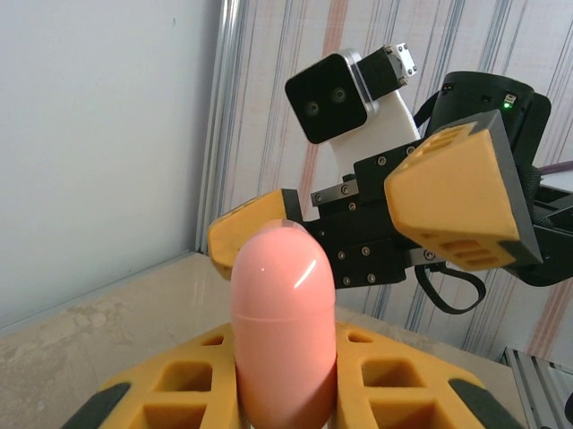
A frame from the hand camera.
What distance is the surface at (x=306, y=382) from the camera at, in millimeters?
63 mm.
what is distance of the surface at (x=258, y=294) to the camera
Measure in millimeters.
62 mm.
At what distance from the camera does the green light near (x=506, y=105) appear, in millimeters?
215 mm.
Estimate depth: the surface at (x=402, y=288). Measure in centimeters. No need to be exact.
75 cm.
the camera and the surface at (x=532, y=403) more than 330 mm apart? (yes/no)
Yes.
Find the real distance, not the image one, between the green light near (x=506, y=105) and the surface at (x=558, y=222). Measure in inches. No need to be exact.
4 in.
